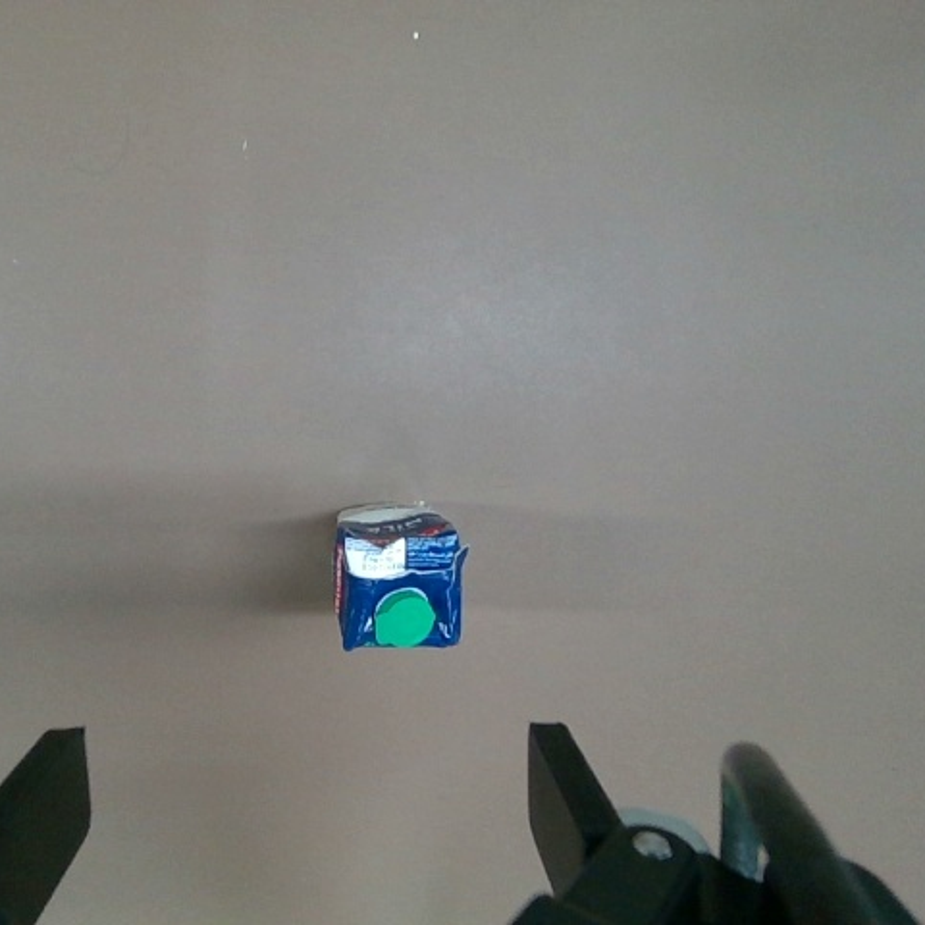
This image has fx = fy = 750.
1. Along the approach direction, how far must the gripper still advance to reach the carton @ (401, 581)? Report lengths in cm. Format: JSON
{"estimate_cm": 24.6}
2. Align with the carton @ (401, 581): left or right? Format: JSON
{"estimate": "right"}
